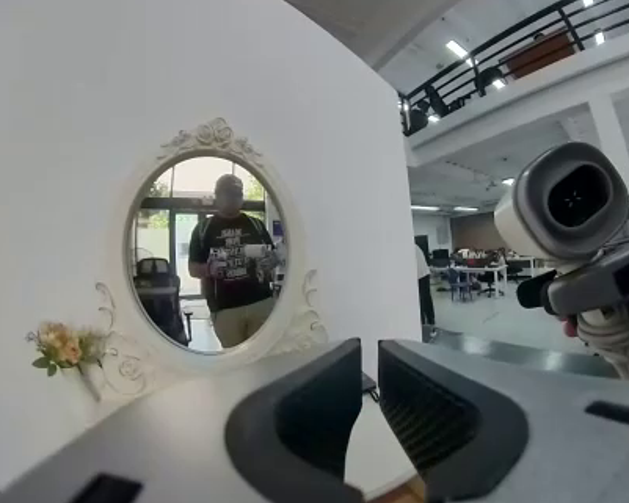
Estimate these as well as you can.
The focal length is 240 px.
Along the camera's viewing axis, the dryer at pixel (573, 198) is 8.2 centimetres out.
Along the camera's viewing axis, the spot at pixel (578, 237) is 7.9 centimetres out.
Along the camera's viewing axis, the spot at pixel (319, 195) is 77.2 centimetres out.
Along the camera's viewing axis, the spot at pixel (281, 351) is 69.7 centimetres out.
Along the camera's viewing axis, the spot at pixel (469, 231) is 490.5 centimetres out.
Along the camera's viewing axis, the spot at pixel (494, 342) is 229.7 centimetres out.
